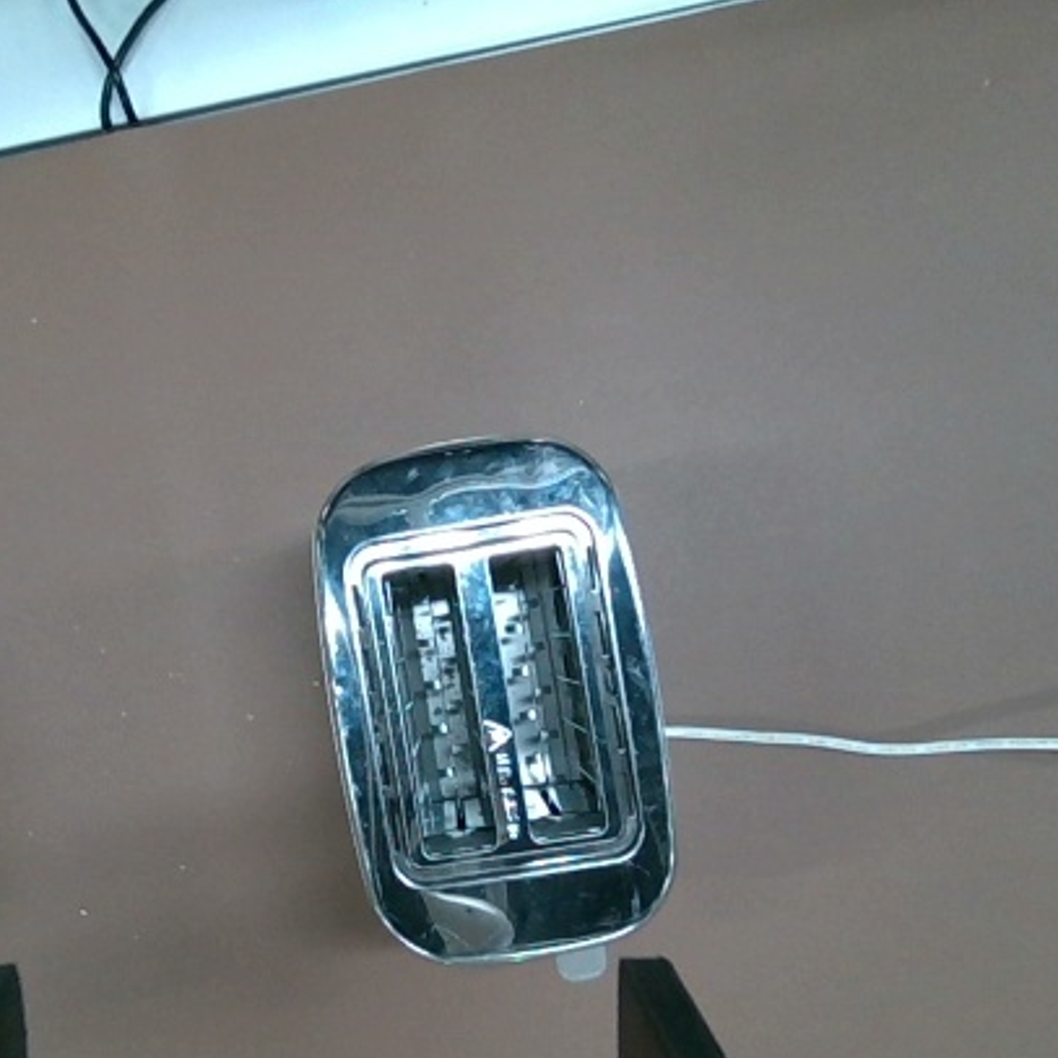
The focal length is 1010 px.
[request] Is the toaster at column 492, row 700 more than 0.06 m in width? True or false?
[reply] true
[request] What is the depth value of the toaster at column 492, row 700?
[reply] ~0.481 m
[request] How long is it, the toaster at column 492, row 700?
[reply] ~0.246 m
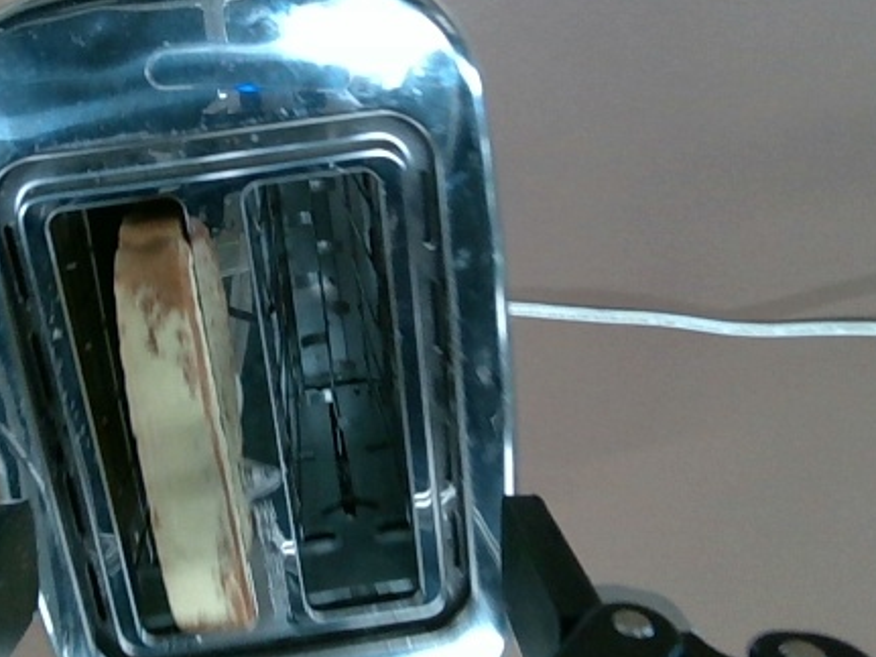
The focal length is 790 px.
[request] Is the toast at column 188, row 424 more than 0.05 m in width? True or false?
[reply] false
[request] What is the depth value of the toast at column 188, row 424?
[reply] ~0.194 m
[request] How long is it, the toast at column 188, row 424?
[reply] ~0.109 m
